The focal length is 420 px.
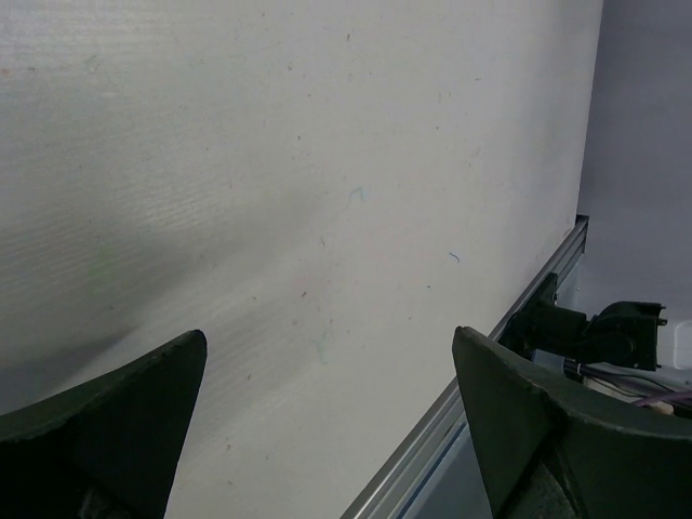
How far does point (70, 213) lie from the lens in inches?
5.25

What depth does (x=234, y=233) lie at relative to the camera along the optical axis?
18.3cm

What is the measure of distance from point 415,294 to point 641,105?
0.568 meters

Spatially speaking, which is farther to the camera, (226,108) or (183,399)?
(226,108)

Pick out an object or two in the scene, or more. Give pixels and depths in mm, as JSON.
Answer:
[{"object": "rail", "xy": [429, 434], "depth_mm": 395}]

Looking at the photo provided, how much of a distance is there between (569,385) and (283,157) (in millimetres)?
151

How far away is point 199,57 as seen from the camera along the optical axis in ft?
0.509

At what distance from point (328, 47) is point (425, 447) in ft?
1.137

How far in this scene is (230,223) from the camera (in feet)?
0.593

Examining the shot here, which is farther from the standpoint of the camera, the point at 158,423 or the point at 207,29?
the point at 207,29

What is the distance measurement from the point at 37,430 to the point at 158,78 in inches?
4.76

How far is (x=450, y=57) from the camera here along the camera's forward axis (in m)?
0.291

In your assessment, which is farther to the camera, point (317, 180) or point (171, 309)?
point (317, 180)

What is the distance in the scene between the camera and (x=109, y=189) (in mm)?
141

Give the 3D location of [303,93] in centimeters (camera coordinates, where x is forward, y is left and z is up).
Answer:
(19.7, 2.3, 7.9)

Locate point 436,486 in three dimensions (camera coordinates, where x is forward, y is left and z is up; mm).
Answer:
(422, -84, -225)

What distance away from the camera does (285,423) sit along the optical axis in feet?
0.774

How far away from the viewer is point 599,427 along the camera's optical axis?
65 mm
